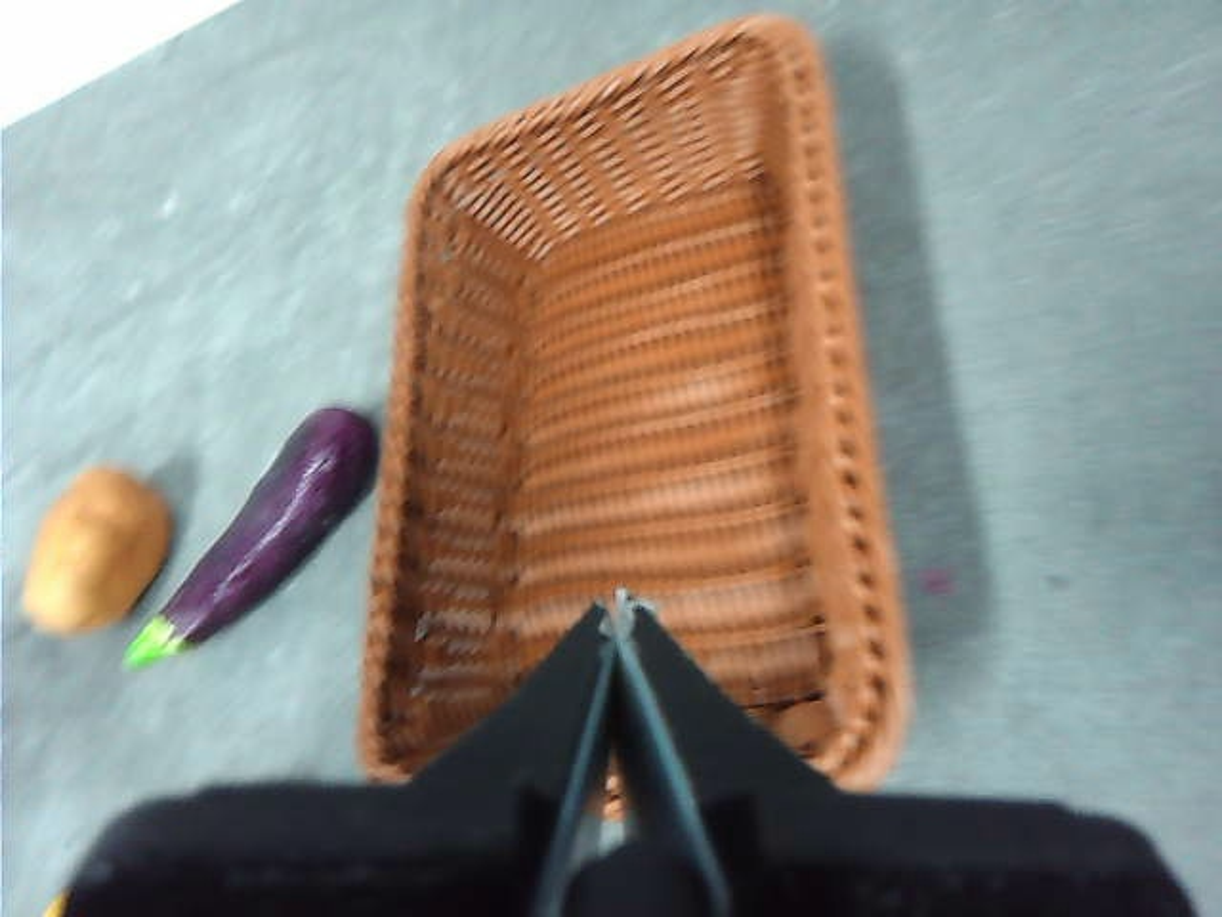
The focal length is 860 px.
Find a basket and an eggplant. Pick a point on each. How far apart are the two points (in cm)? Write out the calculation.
Basket: pixel (631, 383), depth ≈ 36.0 cm
Eggplant: pixel (266, 526), depth ≈ 42.0 cm
Gap in the image plane ≈ 18.9 cm
Depth gap = 42.0 − 36.0 = 6.0 cm
Distance = √(gap in the image plane² + depth gap²) = √(18.9² + 6.0²) = 19.8 cm
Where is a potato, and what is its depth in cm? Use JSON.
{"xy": [98, 551], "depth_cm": 45.3}
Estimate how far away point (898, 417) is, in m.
0.32
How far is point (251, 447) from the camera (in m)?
0.49
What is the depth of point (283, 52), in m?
0.62
